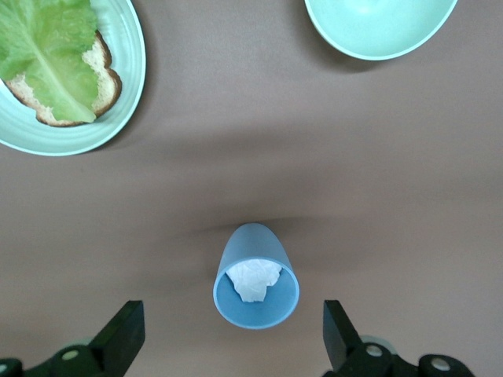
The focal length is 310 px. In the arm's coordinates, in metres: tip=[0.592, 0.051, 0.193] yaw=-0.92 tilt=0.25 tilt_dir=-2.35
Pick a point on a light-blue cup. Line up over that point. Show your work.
Light-blue cup: at (252, 241)
Going straight down, the gripper lands at: (238, 188)
Gap right in the picture ≈ 0.014 m
Gap up in the picture ≈ -0.035 m
Picture right, in the arm's axes = (cos(yaw), sin(yaw)) = (cos(-0.92), sin(-0.92)) = (0.606, -0.796)
Picture up, in the arm's axes = (-sin(yaw), cos(yaw)) = (0.796, 0.606)
Move = gap right × picture right + gap up × picture up = 0.014 × (0.606, -0.796) + (-0.035) × (0.796, 0.606) = (-0.019, -0.032) m
Target = tip + move = (0.592, 0.051) + (-0.019, -0.032) = (0.573, 0.019) m
Distance to move = √((-0.019)² + (-0.032)²) = 0.037 m
Lined up to begin with (within 0.02 m)? 0.037 ≥ 0.02, so no
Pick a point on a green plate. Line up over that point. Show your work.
Green plate: at (21, 133)
Going straight down, the gripper lands at: (238, 188)
Gap right in the picture ≈ -0.219 m
Gap up in the picture ≈ 0.072 m
Picture right, in the arm's axes = (cos(yaw), sin(yaw)) = (cos(-0.92), sin(-0.92)) = (0.606, -0.796)
Picture up, in the arm's axes = (-sin(yaw), cos(yaw)) = (0.796, 0.606)
Move = gap right × picture right + gap up × picture up = -0.219 × (0.606, -0.796) + 0.072 × (0.796, 0.606) = (-0.075, 0.218) m
Target = tip + move = (0.592, 0.051) + (-0.075, 0.218) = (0.517, 0.269) m
Distance to move = √((-0.075)² + 0.218²) = 0.231 m
Lined up to begin with (within 0.02 m)? 0.231 ≥ 0.02, so no
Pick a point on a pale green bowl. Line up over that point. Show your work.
Pale green bowl: at (367, 29)
Going straight down, the gripper lands at: (238, 188)
Gap right in the picture ≈ 0.131 m
Gap up in the picture ≈ 0.163 m
Picture right, in the arm's axes = (cos(yaw), sin(yaw)) = (cos(-0.92), sin(-0.92)) = (0.606, -0.796)
Picture up, in the arm's axes = (-sin(yaw), cos(yaw)) = (0.796, 0.606)
Move = gap right × picture right + gap up × picture up = 0.131 × (0.606, -0.796) + 0.163 × (0.796, 0.606) = (0.209, -0.005) m
Target = tip + move = (0.592, 0.051) + (0.209, -0.005) = (0.801, 0.046) m
Distance to move = √(0.209² + (-0.005)²) = 0.209 m
Lined up to begin with (within 0.02 m)? 0.209 ≥ 0.02, so no
